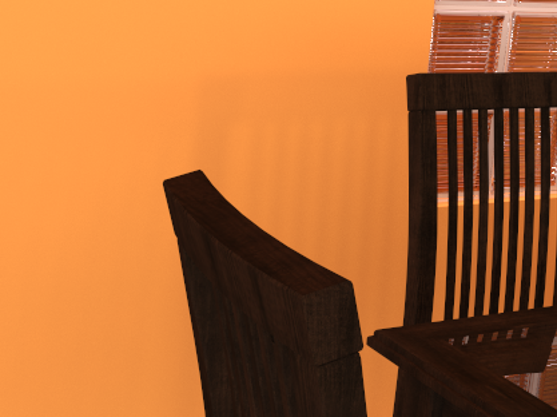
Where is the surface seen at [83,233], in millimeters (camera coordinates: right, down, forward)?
(-306, 40, 1891)

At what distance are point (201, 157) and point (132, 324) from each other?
30 cm

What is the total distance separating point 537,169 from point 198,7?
2.60 feet

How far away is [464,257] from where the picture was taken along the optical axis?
5.20 ft

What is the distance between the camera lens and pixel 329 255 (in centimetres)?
211

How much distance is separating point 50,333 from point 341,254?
0.54 metres

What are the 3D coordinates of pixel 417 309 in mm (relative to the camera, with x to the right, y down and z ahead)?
(183, 132, 1545)

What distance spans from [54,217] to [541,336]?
0.88 m

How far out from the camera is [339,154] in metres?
2.07

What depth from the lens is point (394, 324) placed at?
222 centimetres

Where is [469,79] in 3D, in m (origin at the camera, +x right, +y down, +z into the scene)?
(0.25, -0.17, 1.55)

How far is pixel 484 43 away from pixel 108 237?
2.54 ft

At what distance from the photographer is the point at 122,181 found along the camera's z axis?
1.90 metres

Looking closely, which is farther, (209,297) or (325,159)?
(325,159)

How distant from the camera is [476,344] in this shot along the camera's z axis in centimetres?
122

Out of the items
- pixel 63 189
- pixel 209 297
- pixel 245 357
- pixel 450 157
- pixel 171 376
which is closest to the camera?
pixel 245 357

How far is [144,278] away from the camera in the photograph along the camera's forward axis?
1.96m

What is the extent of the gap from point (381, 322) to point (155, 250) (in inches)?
19.2

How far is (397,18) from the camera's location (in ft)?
6.73

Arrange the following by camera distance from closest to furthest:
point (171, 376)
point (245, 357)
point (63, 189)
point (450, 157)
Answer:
1. point (245, 357)
2. point (450, 157)
3. point (63, 189)
4. point (171, 376)

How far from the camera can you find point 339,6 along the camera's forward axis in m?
1.99

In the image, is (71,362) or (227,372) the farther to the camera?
(71,362)

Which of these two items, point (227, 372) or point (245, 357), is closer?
point (245, 357)
